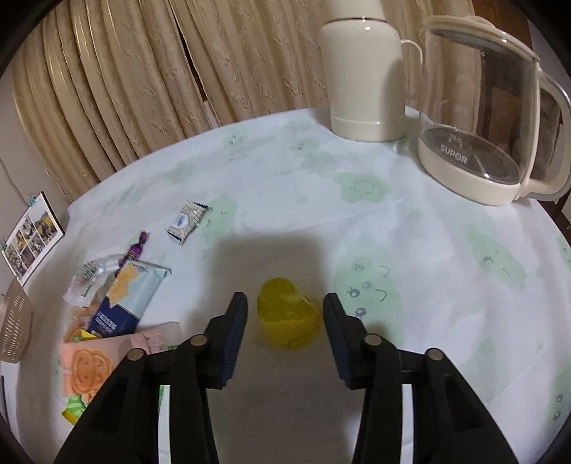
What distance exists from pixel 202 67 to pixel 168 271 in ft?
2.598

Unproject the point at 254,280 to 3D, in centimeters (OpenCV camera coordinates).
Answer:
(-2.2, 2.9, 15.8)

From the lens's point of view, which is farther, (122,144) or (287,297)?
(122,144)

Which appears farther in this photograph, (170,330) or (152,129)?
(152,129)

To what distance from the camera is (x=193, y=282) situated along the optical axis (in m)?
0.168

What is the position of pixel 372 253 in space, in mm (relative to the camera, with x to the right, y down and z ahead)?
(65, 8, 151)

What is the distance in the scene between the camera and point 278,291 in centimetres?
11.8

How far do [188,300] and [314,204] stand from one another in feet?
0.457

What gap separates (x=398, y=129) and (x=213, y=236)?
28.5cm

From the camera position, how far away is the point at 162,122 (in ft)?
2.349

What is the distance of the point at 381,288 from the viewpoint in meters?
0.132

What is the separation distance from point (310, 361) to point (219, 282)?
91 mm

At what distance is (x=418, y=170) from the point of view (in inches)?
8.06

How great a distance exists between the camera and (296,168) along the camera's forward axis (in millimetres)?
254

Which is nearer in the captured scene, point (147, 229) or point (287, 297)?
point (287, 297)

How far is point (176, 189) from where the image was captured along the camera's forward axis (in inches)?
11.43

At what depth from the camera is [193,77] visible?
1.894ft

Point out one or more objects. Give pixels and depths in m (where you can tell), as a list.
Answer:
- glass electric kettle (482,107)
- cream thermos jug (364,71): 0.200 m
- small cream speckled wrapped sweet (186,223): 0.206 m
- small translucent yellow jelly cup (288,318): 0.111 m
